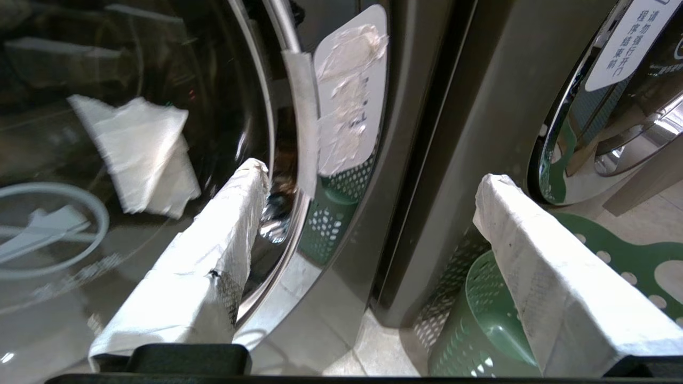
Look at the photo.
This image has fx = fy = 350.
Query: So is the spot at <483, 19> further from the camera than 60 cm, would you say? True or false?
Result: False
